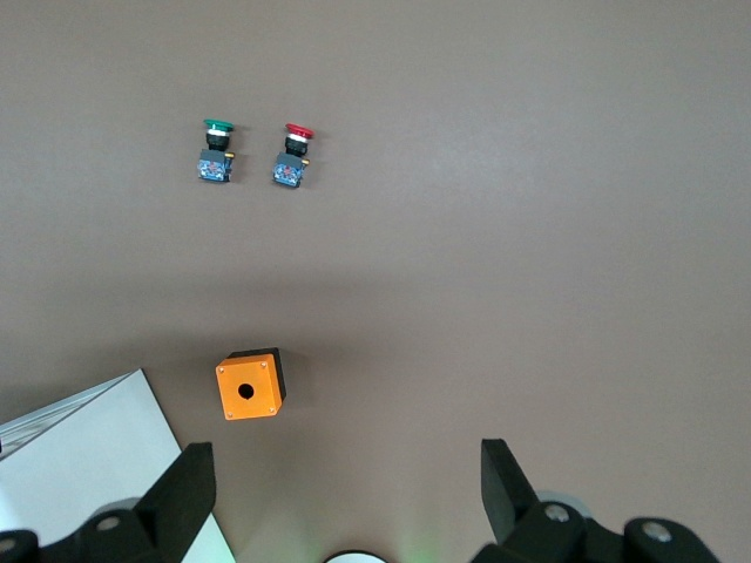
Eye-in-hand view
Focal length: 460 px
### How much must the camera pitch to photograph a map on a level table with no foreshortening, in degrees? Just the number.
10

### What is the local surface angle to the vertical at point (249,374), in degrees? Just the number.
87

